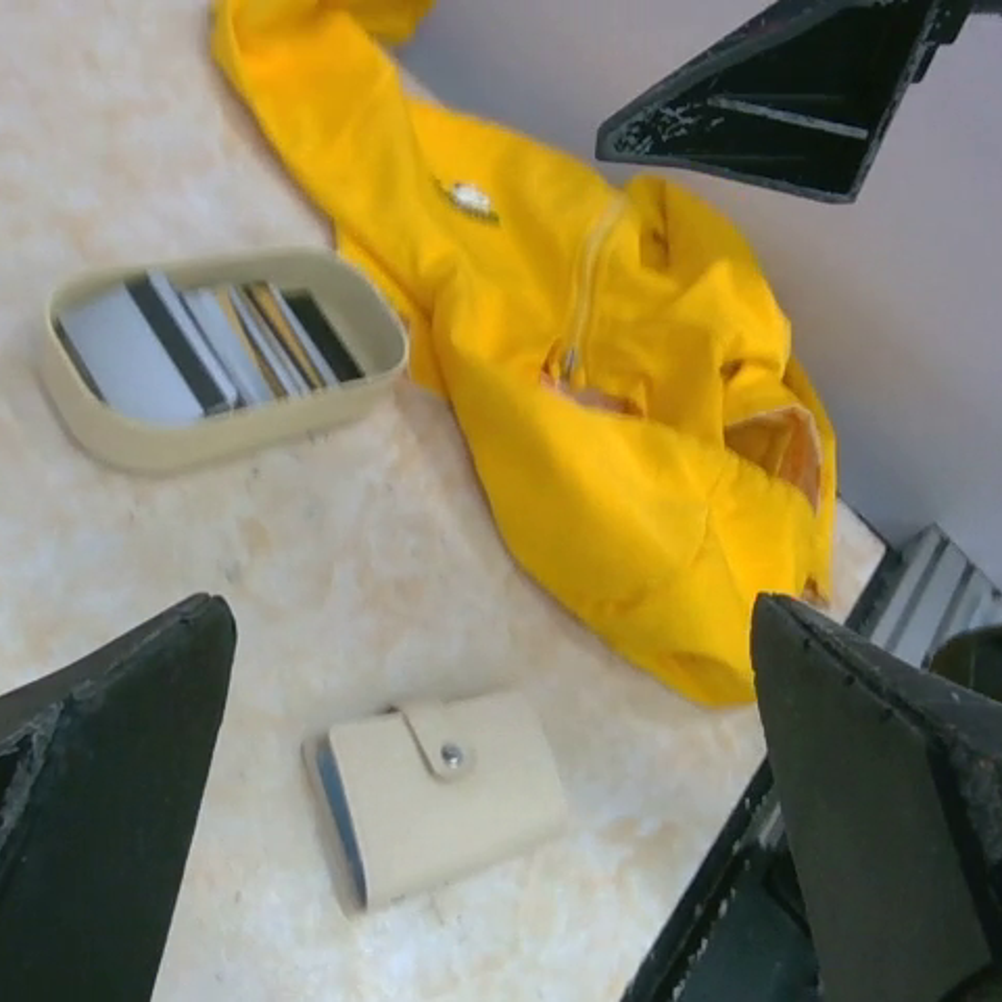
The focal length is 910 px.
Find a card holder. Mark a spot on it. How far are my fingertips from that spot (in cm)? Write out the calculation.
Where the fingertips would meet: at (488, 618), depth ~ 14.9 cm
Card holder: at (433, 773), depth ~ 40.1 cm
Ahead = object depth - fingertip depth = 40.1 - 14.9 = 25.2 cm
Right of the fingertips ~ -2.5 cm
Down from the fingertips ~ 10.2 cm
Distance = sqrt(ahead**2 + right**2 + down**2) = sqrt(25.2**2 + (-2.5)**2 + 10.2**2) = 27.3 cm
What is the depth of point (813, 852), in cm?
12.0
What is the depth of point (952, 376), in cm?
71.2
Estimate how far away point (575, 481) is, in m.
0.477
